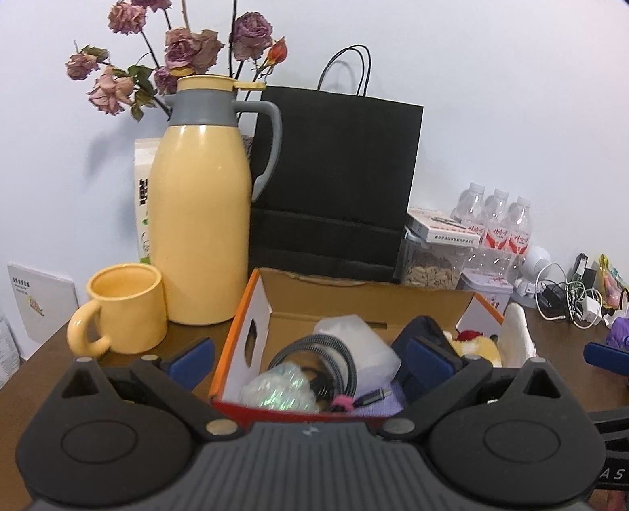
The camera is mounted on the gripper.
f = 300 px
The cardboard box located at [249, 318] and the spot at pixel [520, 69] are 0.716 metres apart.
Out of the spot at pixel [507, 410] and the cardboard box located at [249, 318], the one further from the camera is the cardboard box located at [249, 318].
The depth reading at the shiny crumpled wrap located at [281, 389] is 0.212 metres.
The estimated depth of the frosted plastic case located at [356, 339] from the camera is 0.298 metres.
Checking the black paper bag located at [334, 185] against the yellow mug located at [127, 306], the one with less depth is the yellow mug.
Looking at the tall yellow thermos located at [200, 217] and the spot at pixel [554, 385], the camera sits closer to the spot at pixel [554, 385].
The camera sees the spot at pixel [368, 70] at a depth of 0.466 metres.
